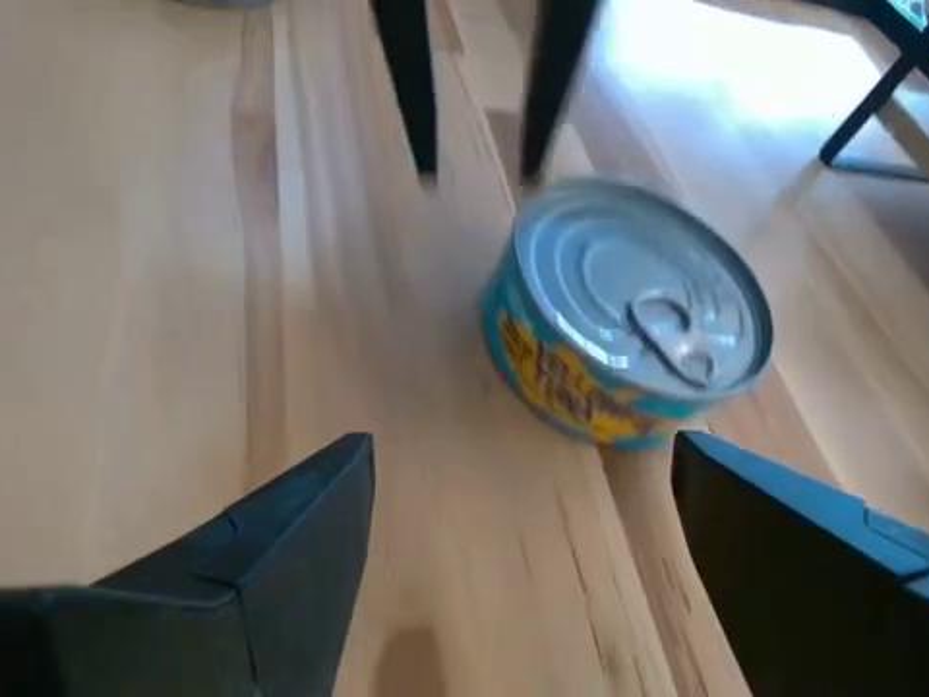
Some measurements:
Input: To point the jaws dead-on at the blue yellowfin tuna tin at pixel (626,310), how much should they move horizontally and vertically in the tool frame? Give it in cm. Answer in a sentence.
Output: Along its own axes, the gripper should go toward the blue yellowfin tuna tin by 3.1 cm right and 0.5 cm up.
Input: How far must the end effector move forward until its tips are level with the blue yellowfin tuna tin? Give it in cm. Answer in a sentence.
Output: The along-axis distance from the fingertips to the blue yellowfin tuna tin works out to 7.1 cm.
